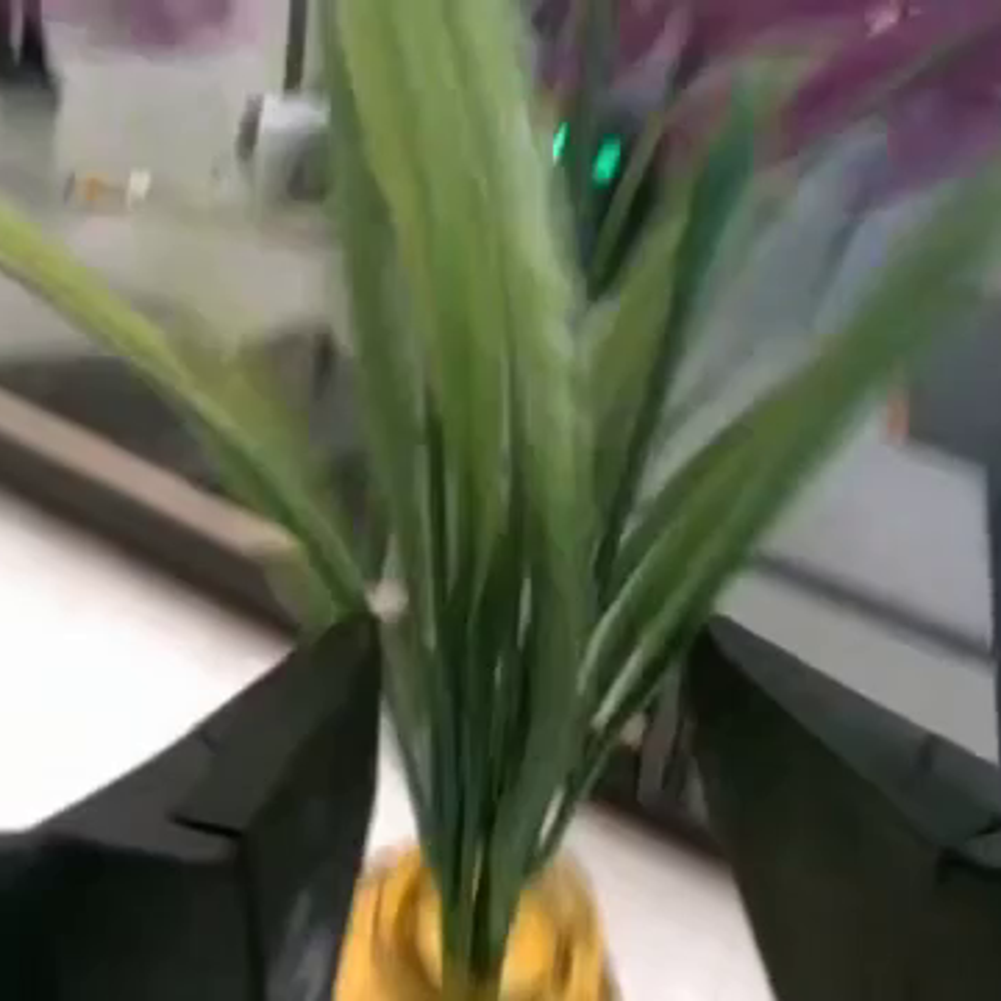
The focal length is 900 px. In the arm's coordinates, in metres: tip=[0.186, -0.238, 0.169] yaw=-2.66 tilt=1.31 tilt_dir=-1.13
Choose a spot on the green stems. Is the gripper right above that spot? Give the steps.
Green stems: pixel (485, 560)
Where the gripper would land: (541, 658)
Error right in the picture ≈ -0.010 m
Error up in the picture ≈ 0.000 m
Picture right, in the arm's axes = (cos(yaw), sin(yaw)) = (cos(-2.66), sin(-2.66)) = (-0.886, -0.463)
Picture up, in the arm's axes = (-sin(yaw), cos(yaw)) = (0.463, -0.886)
Move = error right × picture right + error up × picture up = -0.010 × (-0.886, -0.463) + 0.000 × (0.463, -0.886) = (0.009, 0.005) m
Goal = tip + move = (0.186, -0.238) + (0.009, 0.005) = (0.195, -0.233) m
Distance to move = √(0.009² + 0.005²) = 0.010 m
Lined up (within 0.02 m)? 0.010 < 0.02, so yes
